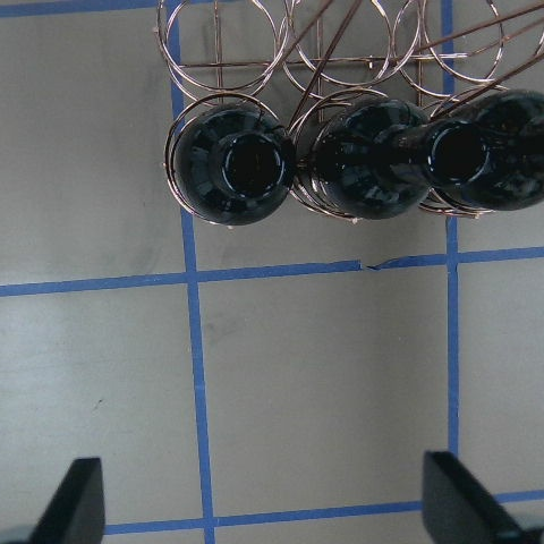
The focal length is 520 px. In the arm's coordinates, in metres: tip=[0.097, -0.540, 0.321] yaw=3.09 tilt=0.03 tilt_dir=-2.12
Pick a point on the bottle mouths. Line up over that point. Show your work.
Bottle mouths: at (229, 170)
Spot straight below the gripper: (230, 311)
Error right in the picture ≈ -0.006 m
Error up in the picture ≈ 0.096 m
Picture right, in the arm's axes = (cos(yaw), sin(yaw)) = (cos(3.09), sin(3.09)) = (-0.999, 0.052)
Picture up, in the arm's axes = (-sin(yaw), cos(yaw)) = (-0.052, -0.999)
Move = error right × picture right + error up × picture up = -0.006 × (-0.999, 0.052) + 0.096 × (-0.052, -0.999) = (0.001, -0.096) m
New position = tip + move = (0.097, -0.540) + (0.001, -0.096) = (0.098, -0.636) m
Distance to move = √(0.001² + (-0.096)²) = 0.096 m
Lined up already (within 0.02 m)? 0.096 ≥ 0.02, so no
